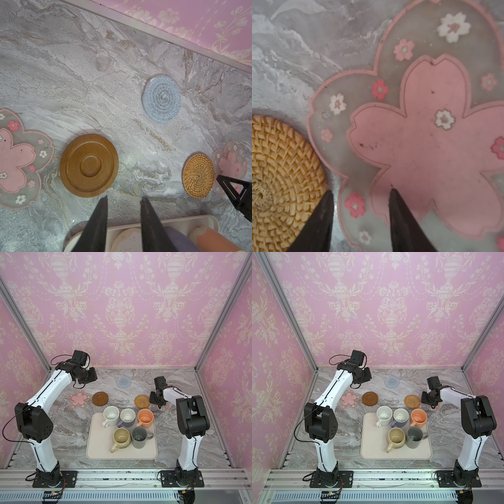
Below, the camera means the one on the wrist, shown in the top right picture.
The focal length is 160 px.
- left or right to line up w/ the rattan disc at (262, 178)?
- Left.
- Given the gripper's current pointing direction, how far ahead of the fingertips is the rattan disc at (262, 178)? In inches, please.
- Roughly 0.7 in.
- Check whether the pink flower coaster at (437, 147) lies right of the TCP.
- Yes.
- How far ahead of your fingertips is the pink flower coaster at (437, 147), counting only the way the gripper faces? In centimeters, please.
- Roughly 0.9 cm.
